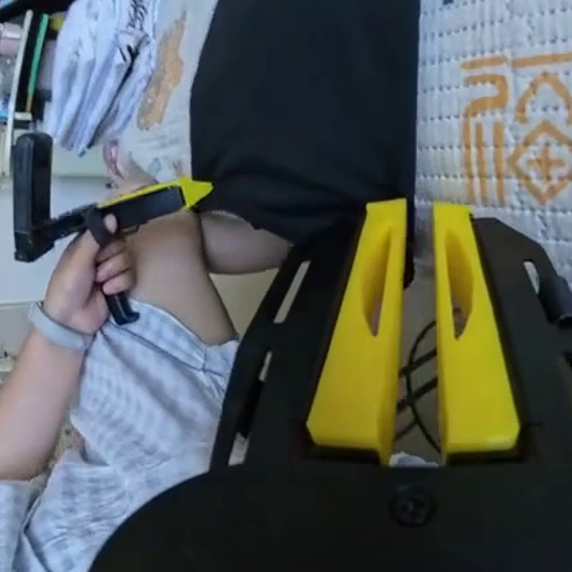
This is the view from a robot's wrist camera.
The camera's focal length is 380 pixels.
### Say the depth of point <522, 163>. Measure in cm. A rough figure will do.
11 centimetres

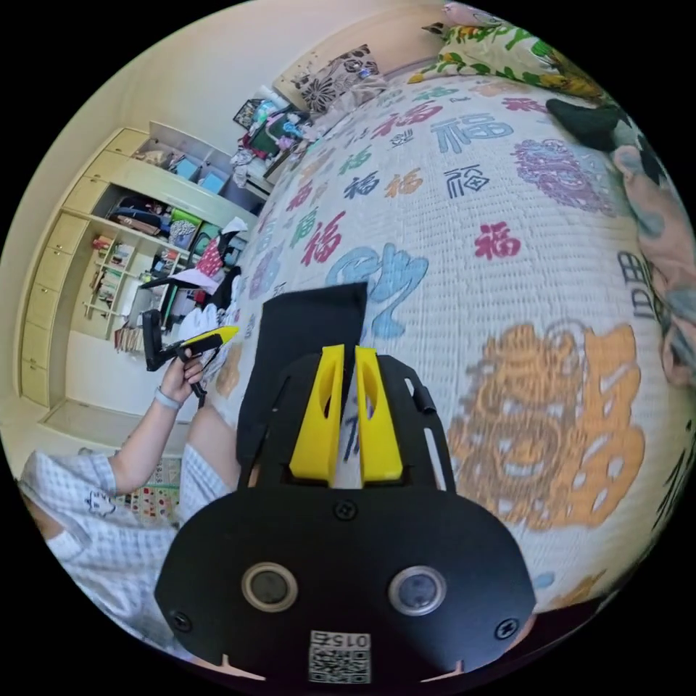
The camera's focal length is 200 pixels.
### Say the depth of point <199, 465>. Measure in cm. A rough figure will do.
36 centimetres

